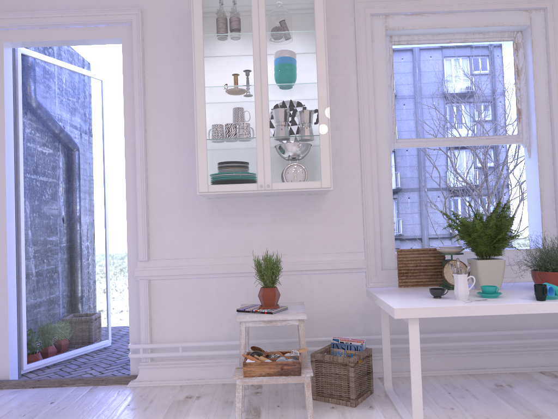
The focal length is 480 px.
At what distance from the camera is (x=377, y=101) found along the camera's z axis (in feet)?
11.1

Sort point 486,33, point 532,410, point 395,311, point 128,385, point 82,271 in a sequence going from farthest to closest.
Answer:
point 82,271
point 486,33
point 128,385
point 532,410
point 395,311

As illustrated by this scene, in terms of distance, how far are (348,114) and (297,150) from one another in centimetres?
62

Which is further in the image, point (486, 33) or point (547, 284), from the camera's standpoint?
point (486, 33)

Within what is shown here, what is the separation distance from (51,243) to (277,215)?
6.07 ft

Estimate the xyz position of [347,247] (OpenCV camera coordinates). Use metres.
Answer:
(0.47, 0.26, 3.30)

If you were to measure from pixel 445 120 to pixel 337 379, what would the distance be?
77.2 inches

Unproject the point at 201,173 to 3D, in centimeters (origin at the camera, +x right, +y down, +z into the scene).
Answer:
(-47, -22, 292)

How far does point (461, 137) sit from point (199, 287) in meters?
2.13

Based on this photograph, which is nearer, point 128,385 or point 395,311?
point 395,311

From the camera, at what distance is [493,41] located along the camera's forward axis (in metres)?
3.50

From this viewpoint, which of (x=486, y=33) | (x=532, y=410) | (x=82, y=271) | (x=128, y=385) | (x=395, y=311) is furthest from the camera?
(x=82, y=271)

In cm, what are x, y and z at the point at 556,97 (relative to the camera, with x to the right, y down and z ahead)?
(191, -77, 334)

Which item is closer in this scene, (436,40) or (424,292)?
(424,292)

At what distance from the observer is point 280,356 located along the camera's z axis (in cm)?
259

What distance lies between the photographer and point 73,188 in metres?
4.02

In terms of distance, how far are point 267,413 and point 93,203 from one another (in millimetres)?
2486

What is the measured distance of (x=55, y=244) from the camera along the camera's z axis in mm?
3824

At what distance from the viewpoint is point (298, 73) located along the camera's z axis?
9.65 feet

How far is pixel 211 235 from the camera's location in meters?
3.30

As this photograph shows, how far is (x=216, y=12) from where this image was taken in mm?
2956

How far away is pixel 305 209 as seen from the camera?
331 centimetres

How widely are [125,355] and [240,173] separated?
2.09 m
